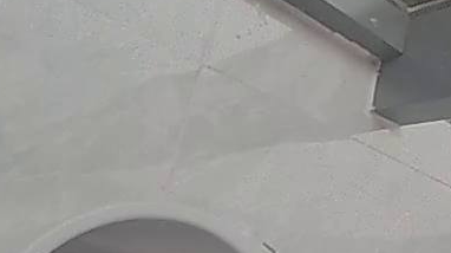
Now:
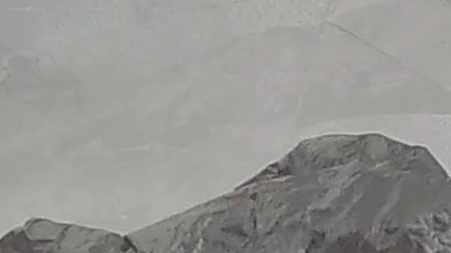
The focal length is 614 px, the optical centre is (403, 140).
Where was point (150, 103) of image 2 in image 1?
[58, 137]
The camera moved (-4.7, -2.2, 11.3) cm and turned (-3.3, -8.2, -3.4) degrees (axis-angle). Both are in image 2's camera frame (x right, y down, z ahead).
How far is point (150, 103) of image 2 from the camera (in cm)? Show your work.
In image 1: (58, 137)
Lens distortion: too large to triangulate
Depth ≈ 44.0 cm
